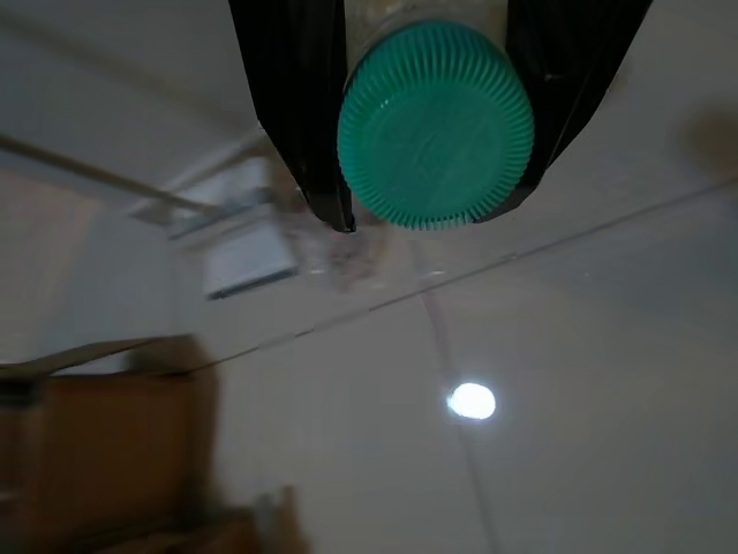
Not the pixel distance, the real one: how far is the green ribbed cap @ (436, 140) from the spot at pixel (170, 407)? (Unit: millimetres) Straight line: 899 mm.
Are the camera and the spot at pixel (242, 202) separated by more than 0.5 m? yes
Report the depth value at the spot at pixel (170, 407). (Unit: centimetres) Approximately 84.3 cm.
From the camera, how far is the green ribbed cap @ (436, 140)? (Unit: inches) It's roughly 2.6 in from the lens.
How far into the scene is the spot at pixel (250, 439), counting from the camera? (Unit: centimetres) That's 82.8 cm.
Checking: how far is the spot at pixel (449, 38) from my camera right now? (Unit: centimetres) It's 6.0 cm away.
